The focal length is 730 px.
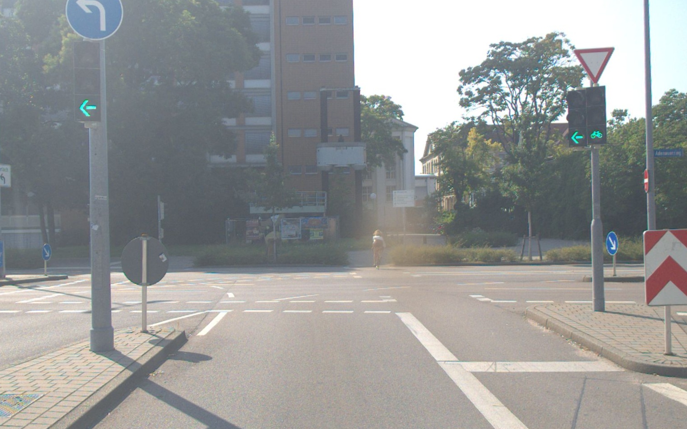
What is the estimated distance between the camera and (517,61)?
62.5m

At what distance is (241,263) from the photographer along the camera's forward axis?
35.8m

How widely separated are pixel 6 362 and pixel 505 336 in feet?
19.8

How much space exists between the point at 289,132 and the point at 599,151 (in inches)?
1510

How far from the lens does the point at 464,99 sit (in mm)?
62617

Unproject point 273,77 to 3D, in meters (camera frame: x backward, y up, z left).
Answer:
(-73.35, 13.24, 7.07)

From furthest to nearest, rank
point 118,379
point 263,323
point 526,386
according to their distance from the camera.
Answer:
point 263,323
point 526,386
point 118,379

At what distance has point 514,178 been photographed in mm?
33046

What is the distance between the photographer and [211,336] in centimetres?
957

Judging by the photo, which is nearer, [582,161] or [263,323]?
[263,323]

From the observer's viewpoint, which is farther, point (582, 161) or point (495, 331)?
point (582, 161)

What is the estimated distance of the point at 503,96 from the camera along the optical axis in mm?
65416

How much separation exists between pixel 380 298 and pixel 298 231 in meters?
30.7

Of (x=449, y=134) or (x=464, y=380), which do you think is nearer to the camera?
(x=464, y=380)

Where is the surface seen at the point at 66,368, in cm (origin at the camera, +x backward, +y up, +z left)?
(-684, -140, 264)

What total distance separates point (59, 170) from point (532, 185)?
26943mm

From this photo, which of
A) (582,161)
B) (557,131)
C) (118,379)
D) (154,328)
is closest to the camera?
(118,379)

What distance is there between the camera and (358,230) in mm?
52309

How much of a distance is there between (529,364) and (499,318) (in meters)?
3.28

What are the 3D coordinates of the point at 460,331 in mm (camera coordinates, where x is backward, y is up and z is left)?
(-9902, -1513, -1590)

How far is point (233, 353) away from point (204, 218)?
4563cm

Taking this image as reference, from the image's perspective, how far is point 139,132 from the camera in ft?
147

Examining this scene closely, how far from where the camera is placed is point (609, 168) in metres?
39.5
